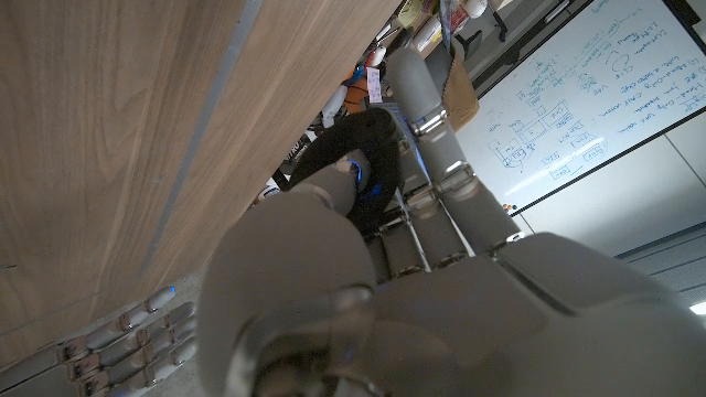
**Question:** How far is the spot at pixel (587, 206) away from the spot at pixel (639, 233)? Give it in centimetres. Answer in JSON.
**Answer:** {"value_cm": 34.6}

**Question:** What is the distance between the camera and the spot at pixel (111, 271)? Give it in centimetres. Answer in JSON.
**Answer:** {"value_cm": 54.9}

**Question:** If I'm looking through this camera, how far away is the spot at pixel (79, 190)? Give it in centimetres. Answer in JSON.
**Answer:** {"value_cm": 32.2}

